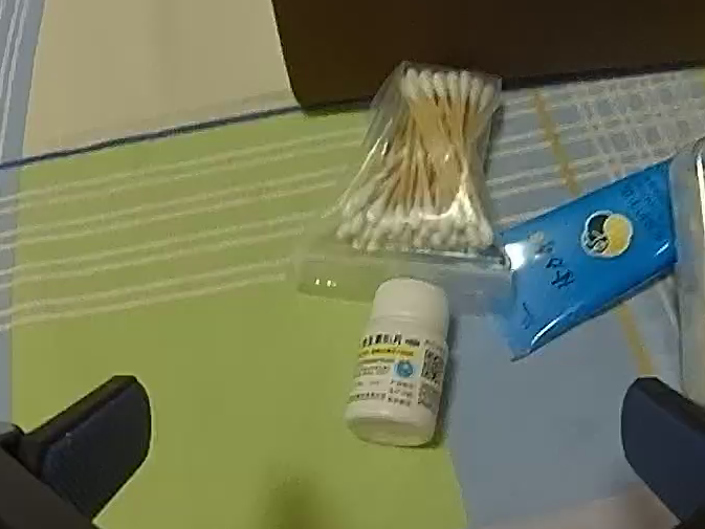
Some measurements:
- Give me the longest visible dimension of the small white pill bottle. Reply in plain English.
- About 0.052 m, I think.
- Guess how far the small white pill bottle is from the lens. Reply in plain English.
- I'd estimate 0.229 m.
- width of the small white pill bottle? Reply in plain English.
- The small white pill bottle: about 0.027 m.
